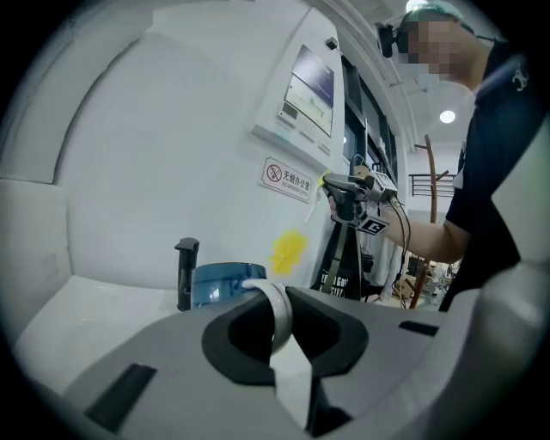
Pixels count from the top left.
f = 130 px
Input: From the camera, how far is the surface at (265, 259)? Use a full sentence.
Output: From the lens, the surface at (265, 259) is about 47.4 centimetres away.
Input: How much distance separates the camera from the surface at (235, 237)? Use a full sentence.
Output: In this image, the depth of the surface at (235, 237) is roughly 40.7 centimetres.
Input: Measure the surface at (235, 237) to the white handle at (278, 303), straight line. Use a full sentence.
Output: The 3D distance between the surface at (235, 237) and the white handle at (278, 303) comes to 34.8 centimetres.
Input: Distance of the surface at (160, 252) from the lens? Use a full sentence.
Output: By my estimate, the surface at (160, 252) is 28.1 centimetres from the camera.
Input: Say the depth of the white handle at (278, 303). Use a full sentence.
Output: The depth of the white handle at (278, 303) is 8.7 centimetres.
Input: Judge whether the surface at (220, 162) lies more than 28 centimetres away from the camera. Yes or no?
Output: yes
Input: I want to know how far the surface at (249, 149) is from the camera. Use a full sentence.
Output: The camera's distance to the surface at (249, 149) comes out to 40.4 centimetres.
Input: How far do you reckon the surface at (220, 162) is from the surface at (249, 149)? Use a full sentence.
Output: The real-world distance between the surface at (220, 162) and the surface at (249, 149) is approximately 11.3 centimetres.
